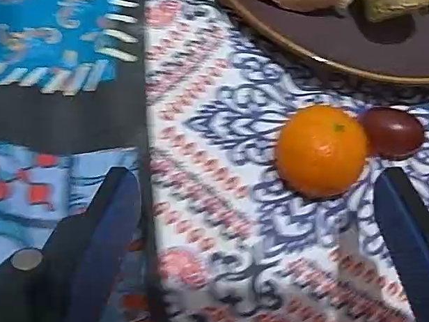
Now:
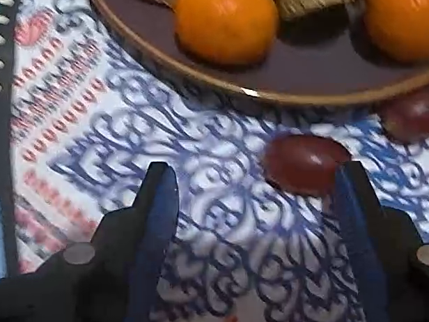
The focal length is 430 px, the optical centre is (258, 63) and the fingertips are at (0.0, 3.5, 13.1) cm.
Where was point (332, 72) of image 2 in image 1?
[410, 59]
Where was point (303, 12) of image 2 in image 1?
[390, 13]
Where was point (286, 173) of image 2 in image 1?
[375, 138]
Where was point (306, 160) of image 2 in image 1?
[390, 128]
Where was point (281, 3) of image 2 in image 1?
[371, 6]
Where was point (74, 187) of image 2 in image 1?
[208, 142]
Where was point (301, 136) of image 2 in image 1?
[386, 110]
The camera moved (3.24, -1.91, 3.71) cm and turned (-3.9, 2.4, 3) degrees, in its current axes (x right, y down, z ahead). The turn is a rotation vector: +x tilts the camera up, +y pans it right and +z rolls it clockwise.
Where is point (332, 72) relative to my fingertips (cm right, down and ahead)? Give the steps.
Match in image 1: (410, 59)
Lens distortion: too large to triangulate
Estimated depth ≈ 14.9 cm
Right of the camera = (x − centre x) × depth / focal length = (332 − 258) × 14.9 / 430 = 2.6 cm
Down from the camera = (y − centre y) × depth / focal length = (72 − 63) × 14.9 / 430 = 0.3 cm
Offset = (right, down, depth) − fingertips = (2.6, 0.3, 14.9) − (0.0, 3.5, 13.1) = (2.6, -3.2, 1.8) cm
Between the fingers? no
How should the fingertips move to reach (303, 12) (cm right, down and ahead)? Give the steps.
Match in image 1: (390, 13)
Lens distortion: too large to triangulate
Estimated depth ≈ 14.4 cm
Right of the camera = (x − centre x) × depth / focal length = (303 − 258) × 14.4 / 430 = 1.5 cm
Down from the camera = (y − centre y) × depth / focal length = (12 − 63) × 14.4 / 430 = -1.7 cm
Offset = (right, down, depth) − fingertips = (1.5, -1.7, 14.4) − (0.0, 3.5, 13.1) = (1.5, -5.2, 1.3) cm
Between the fingers? no
